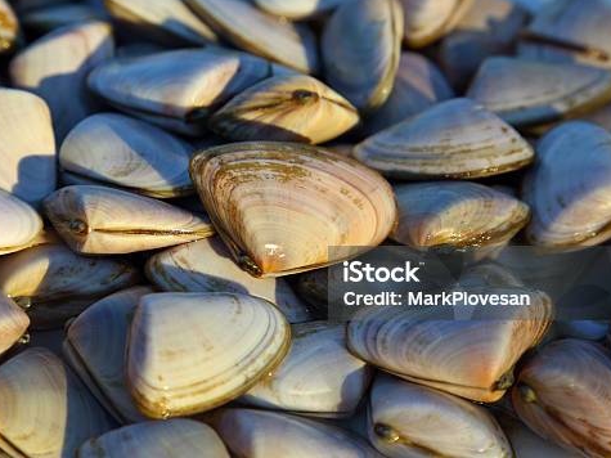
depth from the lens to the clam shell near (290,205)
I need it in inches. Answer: 13.4 in.
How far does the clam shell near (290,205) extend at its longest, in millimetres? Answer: 52 mm.
